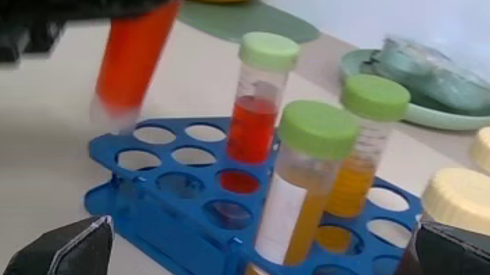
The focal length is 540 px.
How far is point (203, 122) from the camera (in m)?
0.370
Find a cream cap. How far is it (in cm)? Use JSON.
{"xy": [464, 198], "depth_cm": 19.4}
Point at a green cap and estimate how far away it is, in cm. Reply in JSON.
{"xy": [317, 129], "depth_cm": 21.9}
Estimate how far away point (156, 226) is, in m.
0.305
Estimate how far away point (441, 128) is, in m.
0.554
